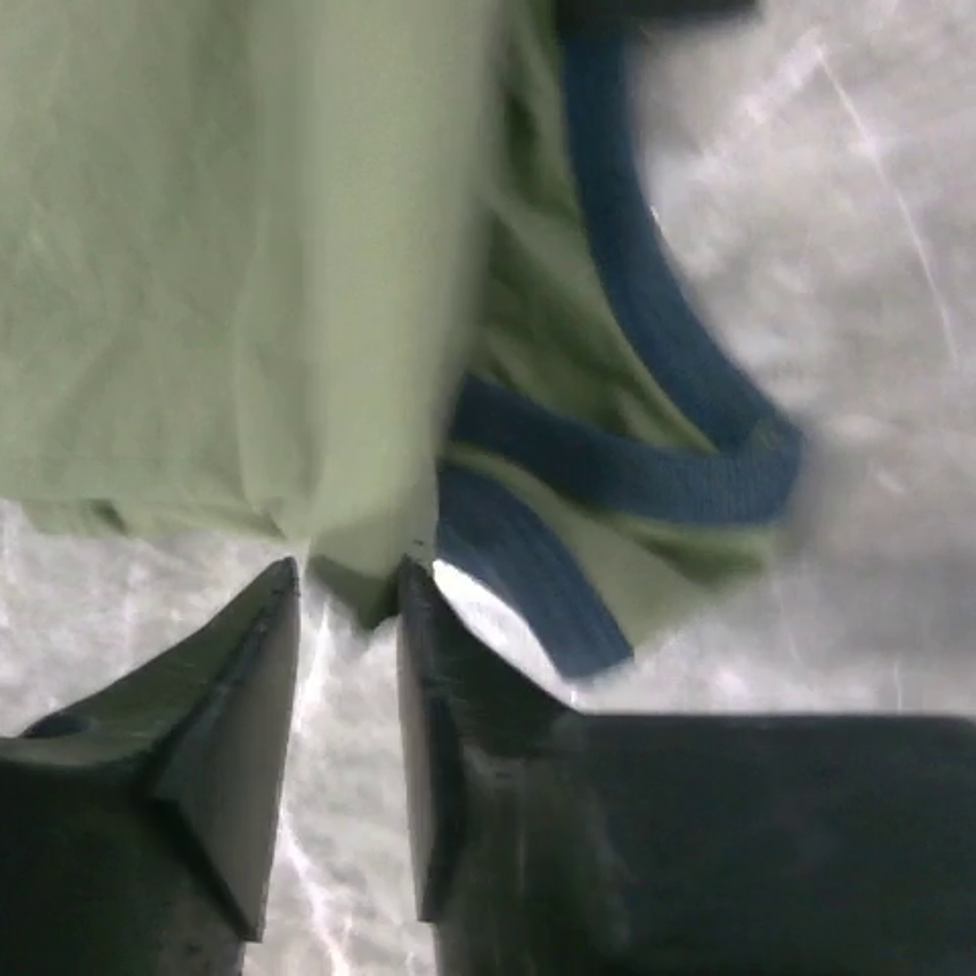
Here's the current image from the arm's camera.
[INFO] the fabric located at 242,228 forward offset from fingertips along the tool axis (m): 0.113
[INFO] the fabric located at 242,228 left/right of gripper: left
